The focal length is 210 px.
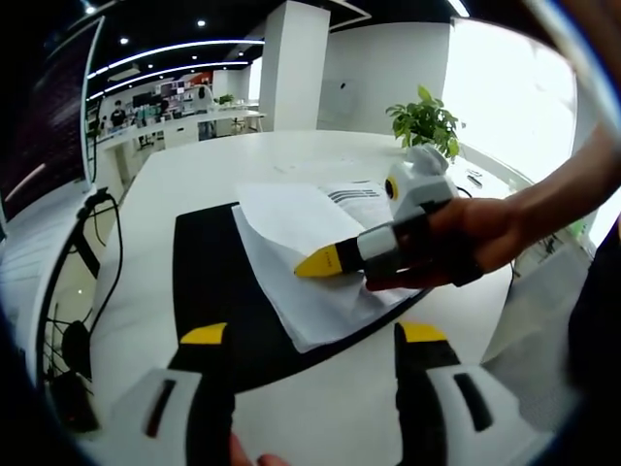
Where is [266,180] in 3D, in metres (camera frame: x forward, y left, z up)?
(0.474, 0.112, 0.129)

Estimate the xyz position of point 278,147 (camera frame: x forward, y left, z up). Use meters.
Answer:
(0.742, 0.132, 0.336)

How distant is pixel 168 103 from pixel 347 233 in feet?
14.34

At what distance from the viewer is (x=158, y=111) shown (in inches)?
104.90

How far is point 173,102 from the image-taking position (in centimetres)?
302.5

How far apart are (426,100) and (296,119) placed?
2342 mm

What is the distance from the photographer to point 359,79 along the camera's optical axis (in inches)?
97.52

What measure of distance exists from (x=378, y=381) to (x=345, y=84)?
3670 millimetres

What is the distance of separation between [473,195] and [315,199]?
68.0 centimetres

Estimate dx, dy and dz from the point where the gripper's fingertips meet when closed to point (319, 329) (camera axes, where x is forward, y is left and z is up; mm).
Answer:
(79, -4, -40)

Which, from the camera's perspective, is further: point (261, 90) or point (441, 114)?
point (261, 90)

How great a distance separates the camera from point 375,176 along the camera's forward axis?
1.882 feet

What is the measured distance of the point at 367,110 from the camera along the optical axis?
2.63m

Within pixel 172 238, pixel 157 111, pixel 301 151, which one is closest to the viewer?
pixel 172 238

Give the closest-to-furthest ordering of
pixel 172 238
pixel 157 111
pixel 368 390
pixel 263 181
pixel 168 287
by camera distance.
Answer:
1. pixel 368 390
2. pixel 168 287
3. pixel 172 238
4. pixel 263 181
5. pixel 157 111

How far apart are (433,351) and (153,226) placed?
0.42 meters

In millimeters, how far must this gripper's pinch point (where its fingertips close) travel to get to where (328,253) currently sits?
81

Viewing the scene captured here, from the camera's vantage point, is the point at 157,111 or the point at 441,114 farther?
the point at 157,111

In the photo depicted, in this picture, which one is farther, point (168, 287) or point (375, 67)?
point (375, 67)

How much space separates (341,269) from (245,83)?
25.803ft

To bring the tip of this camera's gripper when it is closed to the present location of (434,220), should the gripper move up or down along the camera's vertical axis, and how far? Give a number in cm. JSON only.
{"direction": "up", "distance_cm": 7.0}

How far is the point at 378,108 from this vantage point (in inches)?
97.18

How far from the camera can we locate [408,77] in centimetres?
191.8

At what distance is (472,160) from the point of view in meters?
1.71

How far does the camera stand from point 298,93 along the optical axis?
7.933ft

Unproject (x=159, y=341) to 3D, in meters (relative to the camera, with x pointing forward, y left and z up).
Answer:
(0.151, 0.165, -0.116)

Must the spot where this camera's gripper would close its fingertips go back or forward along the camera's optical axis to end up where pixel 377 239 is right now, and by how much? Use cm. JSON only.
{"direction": "forward", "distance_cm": 5.1}
